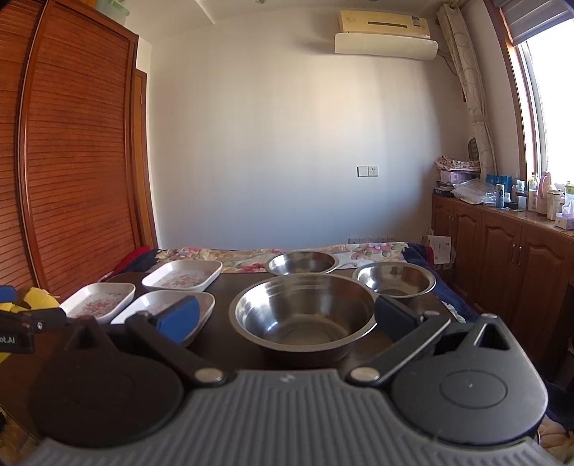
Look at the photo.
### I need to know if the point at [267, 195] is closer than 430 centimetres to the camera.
Yep.

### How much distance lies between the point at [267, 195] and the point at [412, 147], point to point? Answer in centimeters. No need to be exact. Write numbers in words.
One hundred thirty-one centimetres.

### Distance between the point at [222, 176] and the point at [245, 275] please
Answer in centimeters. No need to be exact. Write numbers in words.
One hundred eighty-one centimetres.

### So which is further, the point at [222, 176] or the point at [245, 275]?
The point at [222, 176].

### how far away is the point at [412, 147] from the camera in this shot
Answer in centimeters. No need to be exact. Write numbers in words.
One hundred ninety-nine centimetres.

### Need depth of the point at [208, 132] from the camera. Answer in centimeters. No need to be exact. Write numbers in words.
Two hundred ten centimetres.

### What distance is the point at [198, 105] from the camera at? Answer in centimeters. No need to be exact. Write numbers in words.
Two hundred five centimetres.

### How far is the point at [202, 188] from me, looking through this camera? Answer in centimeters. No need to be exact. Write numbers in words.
Two hundred twenty-two centimetres.

